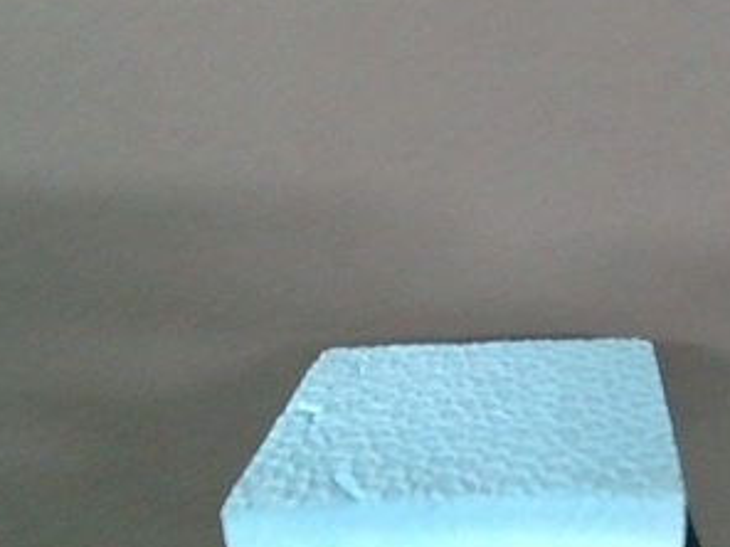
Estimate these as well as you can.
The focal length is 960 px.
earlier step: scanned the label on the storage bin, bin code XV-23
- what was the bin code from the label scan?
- it was XV-23
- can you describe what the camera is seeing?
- a pale blue, foam-like block with a bumpy top sits at the bottom of the frame, cut off by the lower edge. behind it is a plain grey-brown surface with some soft shadows. the rest of the view is pretty much empty.
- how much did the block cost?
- can't tell from a photo
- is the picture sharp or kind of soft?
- it's fairly soft and grainy, with not much fine detail in the background.
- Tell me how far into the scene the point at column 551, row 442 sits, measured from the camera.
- Roughly 0.135 m.
